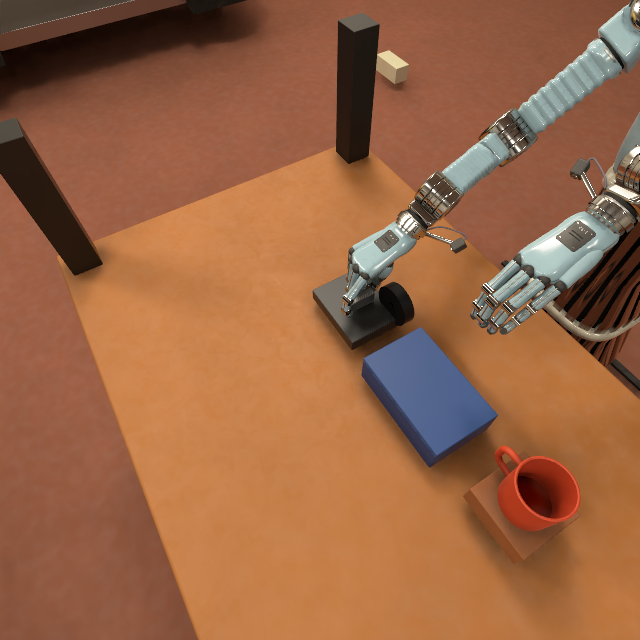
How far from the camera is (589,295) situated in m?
1.181

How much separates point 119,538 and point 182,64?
3.114 meters

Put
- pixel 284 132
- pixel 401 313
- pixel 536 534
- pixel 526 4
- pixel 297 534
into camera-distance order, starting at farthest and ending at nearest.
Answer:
pixel 526 4 > pixel 284 132 > pixel 401 313 > pixel 297 534 > pixel 536 534

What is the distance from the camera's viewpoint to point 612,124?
2803 millimetres

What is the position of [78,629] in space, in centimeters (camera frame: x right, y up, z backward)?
(-74.4, -95.3, -141.0)

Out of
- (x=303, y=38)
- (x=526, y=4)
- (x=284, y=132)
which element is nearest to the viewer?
(x=284, y=132)

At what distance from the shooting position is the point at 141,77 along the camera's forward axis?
319.2cm

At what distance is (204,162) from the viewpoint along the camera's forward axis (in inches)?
104.78

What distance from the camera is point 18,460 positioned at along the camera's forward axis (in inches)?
67.15

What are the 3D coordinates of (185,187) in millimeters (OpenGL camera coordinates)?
(-747, 736, -2542)

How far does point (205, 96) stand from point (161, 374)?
2.678m

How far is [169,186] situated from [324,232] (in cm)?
171.0

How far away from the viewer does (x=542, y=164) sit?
260.3cm

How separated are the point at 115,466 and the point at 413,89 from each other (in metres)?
2.842

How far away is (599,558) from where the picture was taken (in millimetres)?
743

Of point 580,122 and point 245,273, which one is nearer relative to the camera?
point 245,273

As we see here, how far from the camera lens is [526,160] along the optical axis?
8.612 ft

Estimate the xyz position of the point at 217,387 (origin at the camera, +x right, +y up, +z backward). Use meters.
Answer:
(-0.207, -0.136, -0.924)

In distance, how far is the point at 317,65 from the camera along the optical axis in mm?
3244

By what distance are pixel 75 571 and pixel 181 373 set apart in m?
1.040

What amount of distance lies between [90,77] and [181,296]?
2.995 meters

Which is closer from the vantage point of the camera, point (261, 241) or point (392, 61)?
point (261, 241)

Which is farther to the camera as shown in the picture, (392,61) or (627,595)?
(392,61)
